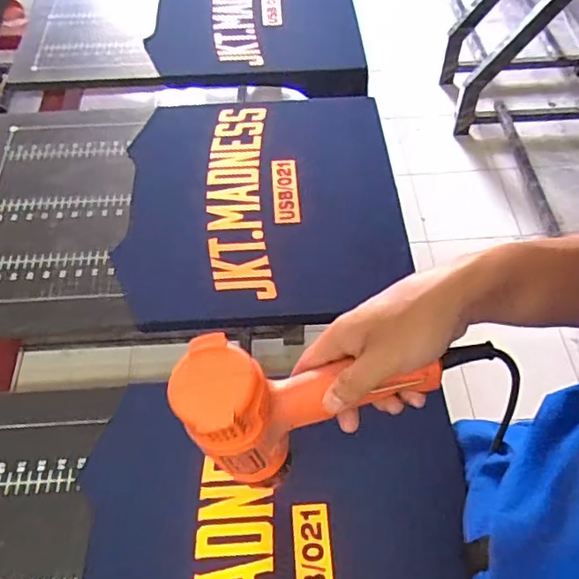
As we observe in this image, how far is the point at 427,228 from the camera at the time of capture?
2.046 m

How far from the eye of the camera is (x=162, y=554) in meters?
0.528

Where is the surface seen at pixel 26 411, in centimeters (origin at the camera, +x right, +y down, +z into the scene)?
(-28.4, 13.2, 61.5)

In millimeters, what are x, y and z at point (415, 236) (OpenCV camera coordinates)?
(451, -191, 2044)

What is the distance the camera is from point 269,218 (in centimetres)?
78.2

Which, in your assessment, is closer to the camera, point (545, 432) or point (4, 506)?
point (545, 432)

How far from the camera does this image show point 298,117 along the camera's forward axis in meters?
0.895

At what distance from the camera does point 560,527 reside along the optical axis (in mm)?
322

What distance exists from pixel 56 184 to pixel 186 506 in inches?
21.07

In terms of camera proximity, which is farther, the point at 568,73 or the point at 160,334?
the point at 568,73

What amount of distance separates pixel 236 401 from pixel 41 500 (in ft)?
1.028

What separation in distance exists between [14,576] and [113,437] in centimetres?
14.8

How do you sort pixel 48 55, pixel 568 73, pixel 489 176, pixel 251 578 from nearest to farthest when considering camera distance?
pixel 251 578
pixel 48 55
pixel 489 176
pixel 568 73

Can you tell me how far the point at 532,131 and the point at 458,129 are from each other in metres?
0.299

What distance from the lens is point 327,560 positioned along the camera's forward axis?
52.7 cm

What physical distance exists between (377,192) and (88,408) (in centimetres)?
46.8

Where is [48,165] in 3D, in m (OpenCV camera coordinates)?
(-0.358, -0.184, 0.848)

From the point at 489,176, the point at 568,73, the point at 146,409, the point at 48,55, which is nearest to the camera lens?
the point at 146,409

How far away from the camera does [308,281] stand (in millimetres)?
722

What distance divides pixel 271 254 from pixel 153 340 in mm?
188

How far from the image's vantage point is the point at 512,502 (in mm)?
403

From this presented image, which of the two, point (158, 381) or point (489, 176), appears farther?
point (489, 176)

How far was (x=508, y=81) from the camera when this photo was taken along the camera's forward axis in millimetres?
2370
